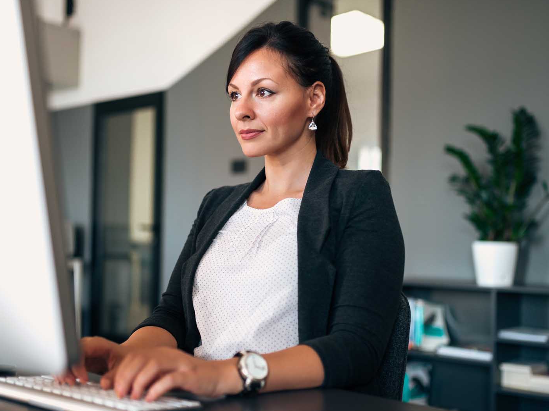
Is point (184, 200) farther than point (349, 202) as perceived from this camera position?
Yes

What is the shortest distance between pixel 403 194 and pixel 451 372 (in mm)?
1072

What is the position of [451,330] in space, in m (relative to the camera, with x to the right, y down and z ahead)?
(1.01, 0.71, 3.49)

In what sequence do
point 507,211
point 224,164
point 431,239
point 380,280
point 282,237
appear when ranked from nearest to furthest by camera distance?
point 380,280
point 282,237
point 507,211
point 431,239
point 224,164

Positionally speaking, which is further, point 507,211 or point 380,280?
point 507,211

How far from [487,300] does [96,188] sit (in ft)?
12.2

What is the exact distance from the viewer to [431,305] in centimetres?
345

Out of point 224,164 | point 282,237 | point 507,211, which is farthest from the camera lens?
point 224,164

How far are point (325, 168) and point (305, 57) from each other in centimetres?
30

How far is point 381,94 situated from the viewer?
3869 millimetres

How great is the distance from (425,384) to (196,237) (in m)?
2.28

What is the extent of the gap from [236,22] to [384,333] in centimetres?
398

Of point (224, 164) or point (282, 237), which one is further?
point (224, 164)

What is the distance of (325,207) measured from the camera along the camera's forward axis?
4.17 feet

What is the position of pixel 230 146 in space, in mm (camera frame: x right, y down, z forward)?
(-333, -443, 4674)

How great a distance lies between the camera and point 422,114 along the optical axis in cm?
369

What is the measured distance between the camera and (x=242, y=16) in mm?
4646

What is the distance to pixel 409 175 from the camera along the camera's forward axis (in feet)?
12.2

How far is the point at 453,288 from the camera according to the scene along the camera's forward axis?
3285mm

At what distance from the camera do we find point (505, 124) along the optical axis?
3357mm

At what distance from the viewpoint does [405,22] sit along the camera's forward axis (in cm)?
379

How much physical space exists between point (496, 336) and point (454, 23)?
5.90ft

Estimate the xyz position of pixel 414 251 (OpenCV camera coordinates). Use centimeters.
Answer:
(84, 27, 367)
